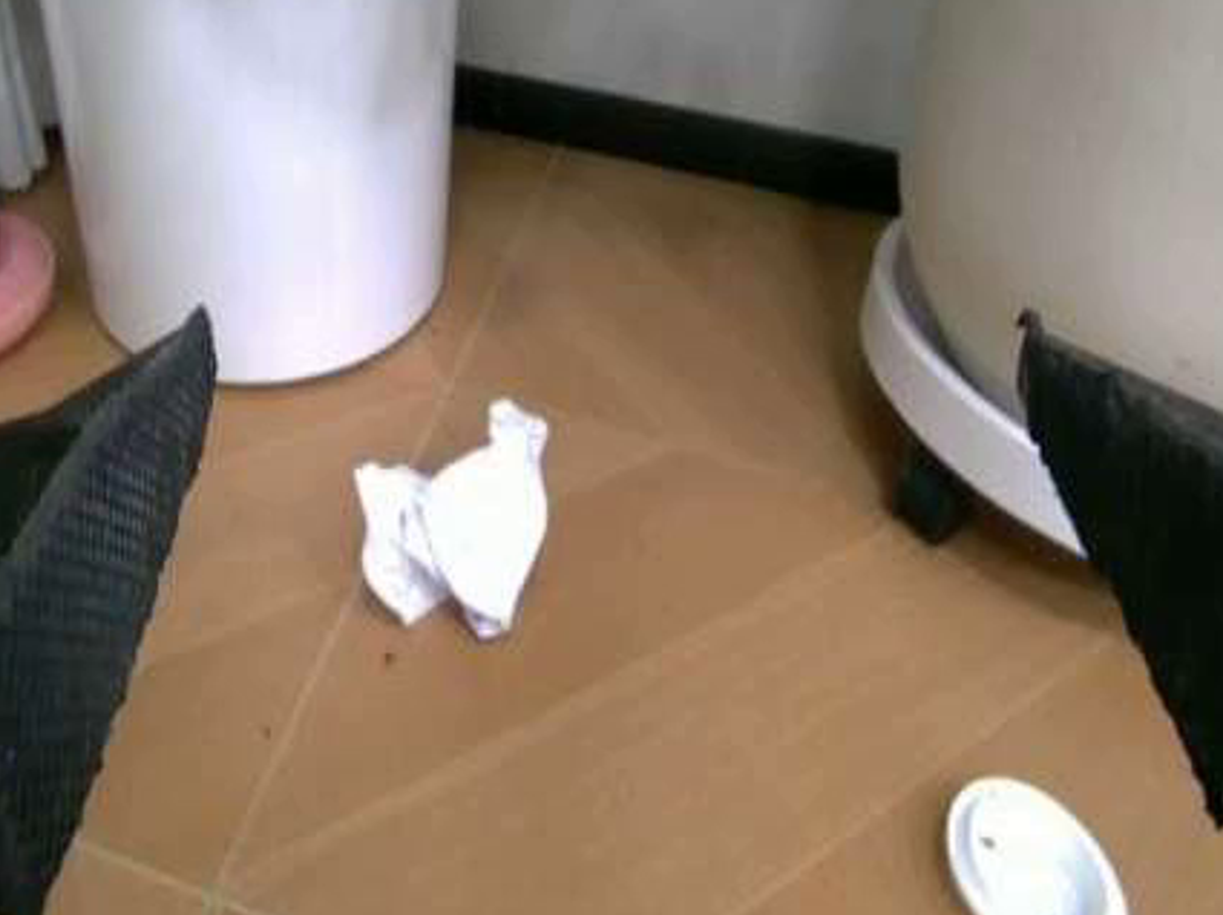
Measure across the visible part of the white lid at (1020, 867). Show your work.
Actual size ≈ 9.1 cm
Edge pixels: (951, 867), (1109, 867)
Size in the image = 1109 − 951 = 158 px
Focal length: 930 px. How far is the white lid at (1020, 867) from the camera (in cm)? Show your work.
Distance from the camera = focal length × actual size / size in the image = 930 × 9.1 / 158 = 53.6 cm
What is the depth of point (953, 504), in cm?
70.8
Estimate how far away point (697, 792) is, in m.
0.564
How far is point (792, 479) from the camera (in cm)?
76.6
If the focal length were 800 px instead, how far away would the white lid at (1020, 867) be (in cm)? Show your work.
Distance from the camera = focal length × actual size / size in the image = 800 × 9.1 / 158 = 46.1 cm
